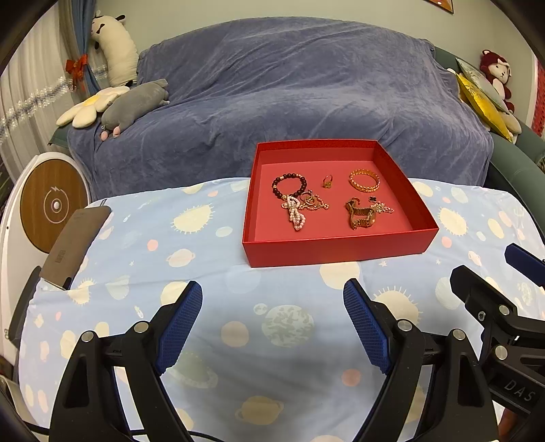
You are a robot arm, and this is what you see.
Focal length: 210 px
Query: From the camera's point of view, is the surface at (236, 189) more than 85 centimetres away?
A. No
B. Yes
Result: A.
Query: The surface at (289, 165) and the surface at (250, 102): how much farther off is the second one?
A. 50.5 centimetres
B. 75.7 centimetres
C. 33.7 centimetres
Result: C.
Query: Which is closer to the camera if you compare the surface at (274, 221) and the blue-grey throw seen at (289, 85)?
A. the surface at (274, 221)
B. the blue-grey throw seen at (289, 85)
Result: A.
Query: From the camera, how far is the surface at (308, 338)?
A. 9.2 centimetres
B. 19.0 centimetres
Result: B.
Query: Judging by depth only, is the surface at (146, 176) nearer to the viewer than the surface at (265, 152)?
A. Yes
B. No
Result: B.
